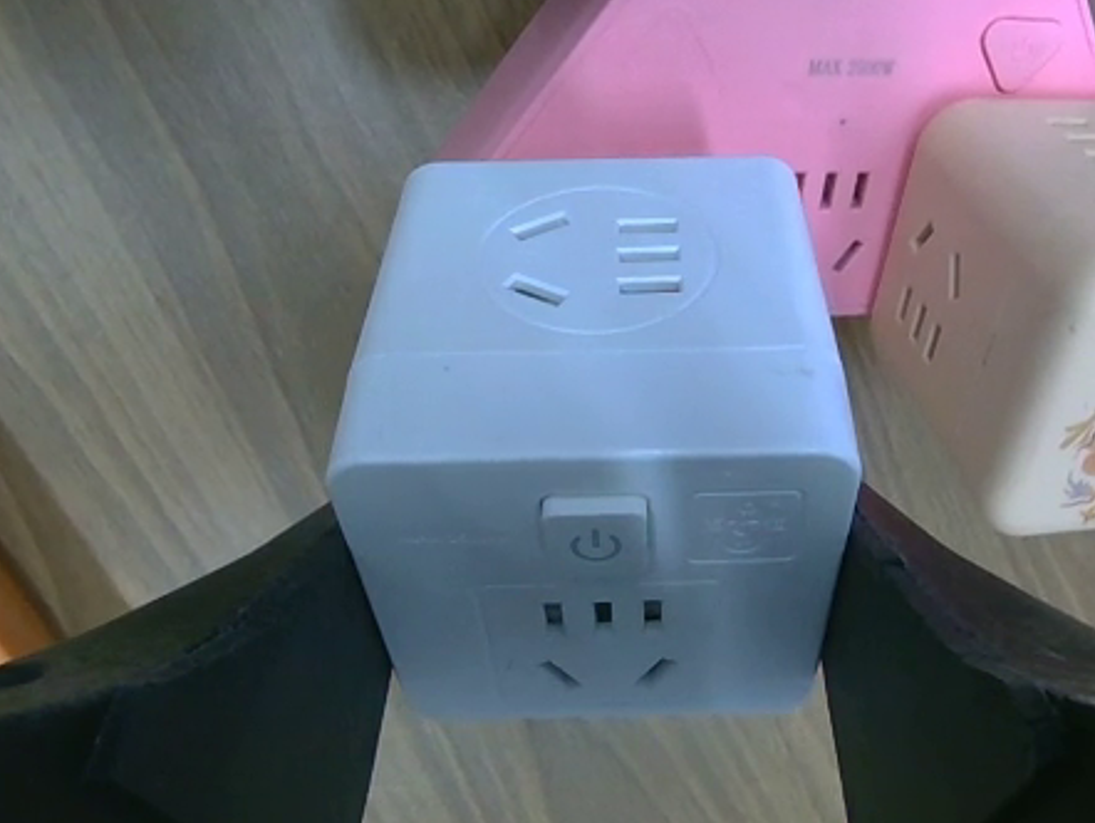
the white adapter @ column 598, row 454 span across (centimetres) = 6
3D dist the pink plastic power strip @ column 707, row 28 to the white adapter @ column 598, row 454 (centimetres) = 9
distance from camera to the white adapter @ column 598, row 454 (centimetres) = 10
